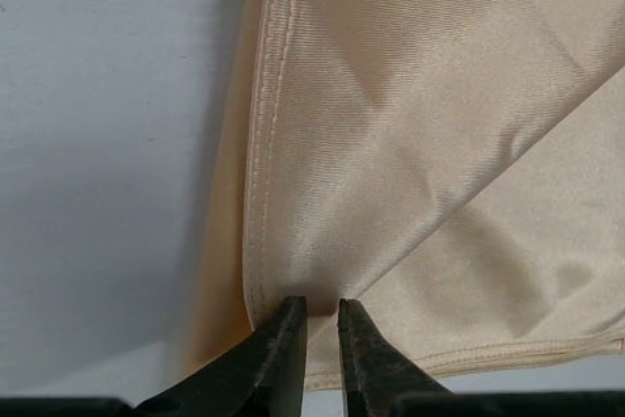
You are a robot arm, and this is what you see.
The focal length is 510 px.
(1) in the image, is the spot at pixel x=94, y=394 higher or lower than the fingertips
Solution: Lower.
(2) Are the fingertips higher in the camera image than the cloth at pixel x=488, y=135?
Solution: No.
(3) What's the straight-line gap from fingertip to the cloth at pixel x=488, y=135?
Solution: 0.074 meters.
